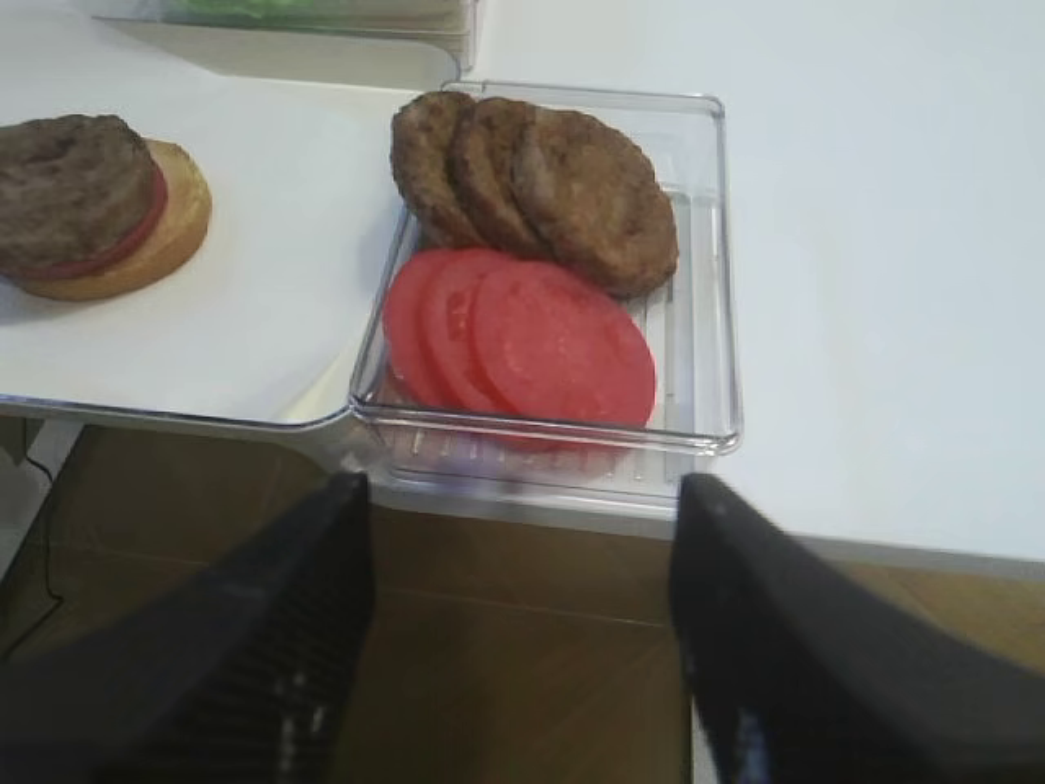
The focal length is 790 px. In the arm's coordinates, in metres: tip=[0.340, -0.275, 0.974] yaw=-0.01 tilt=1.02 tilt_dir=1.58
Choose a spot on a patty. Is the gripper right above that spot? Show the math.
Patty: pixel (585, 188)
Spot straight below the gripper: (535, 749)
Gap right in the picture ≈ 0.023 m
Gap up in the picture ≈ 0.208 m
Picture right, in the arm's axes = (cos(yaw), sin(yaw)) = (cos(-0.01), sin(-0.01)) = (1.000, -0.010)
Picture up, in the arm's axes = (-sin(yaw), cos(yaw)) = (0.010, 1.000)
Move = gap right × picture right + gap up × picture up = 0.023 × (1.000, -0.010) + 0.208 × (0.010, 1.000) = (0.025, 0.208) m
Target = tip + move = (0.340, -0.275) + (0.025, 0.208) = (0.365, -0.067) m
Length of the move = √(0.025² + 0.208²) = 0.209 m
Lined up (within 0.02 m)? 0.209 ≥ 0.02, so no
